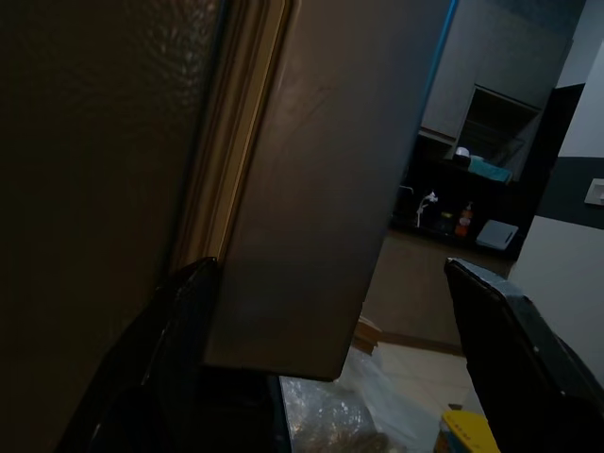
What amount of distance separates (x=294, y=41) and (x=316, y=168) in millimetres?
32

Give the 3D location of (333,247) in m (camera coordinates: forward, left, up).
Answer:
(0.108, -0.008, -0.006)

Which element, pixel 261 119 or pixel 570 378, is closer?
pixel 570 378

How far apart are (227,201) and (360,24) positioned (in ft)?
0.188

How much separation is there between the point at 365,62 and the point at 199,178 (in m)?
0.053

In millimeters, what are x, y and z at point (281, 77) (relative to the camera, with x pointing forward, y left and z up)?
(96, 6, 37)

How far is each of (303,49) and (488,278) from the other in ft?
0.233

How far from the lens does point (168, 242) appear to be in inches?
4.30

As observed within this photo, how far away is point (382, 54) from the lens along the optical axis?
0.328ft

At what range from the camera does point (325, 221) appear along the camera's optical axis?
10.6 centimetres

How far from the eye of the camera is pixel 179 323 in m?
0.077

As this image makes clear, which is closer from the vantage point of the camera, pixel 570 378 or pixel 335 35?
pixel 570 378

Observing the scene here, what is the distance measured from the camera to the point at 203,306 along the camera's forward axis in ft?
0.305

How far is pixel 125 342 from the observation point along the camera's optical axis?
73mm

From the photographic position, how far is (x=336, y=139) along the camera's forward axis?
0.102 metres

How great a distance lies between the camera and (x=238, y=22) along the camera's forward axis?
9.5cm

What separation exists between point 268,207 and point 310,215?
0.038ft

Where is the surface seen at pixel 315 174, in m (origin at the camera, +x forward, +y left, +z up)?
(0.102, -0.003, 0.014)

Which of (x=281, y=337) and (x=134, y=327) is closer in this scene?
(x=134, y=327)

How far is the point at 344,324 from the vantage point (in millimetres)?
115

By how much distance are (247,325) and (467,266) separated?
2.40 inches
